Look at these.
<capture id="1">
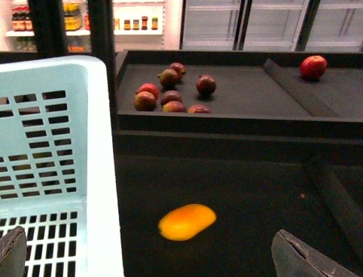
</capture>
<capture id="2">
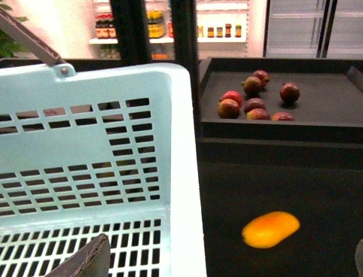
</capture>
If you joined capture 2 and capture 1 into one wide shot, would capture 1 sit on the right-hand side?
yes

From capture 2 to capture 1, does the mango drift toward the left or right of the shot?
left

